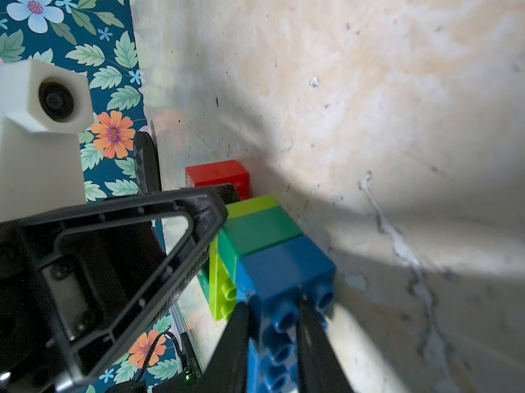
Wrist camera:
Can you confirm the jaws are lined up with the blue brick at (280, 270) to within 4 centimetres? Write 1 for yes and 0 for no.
1

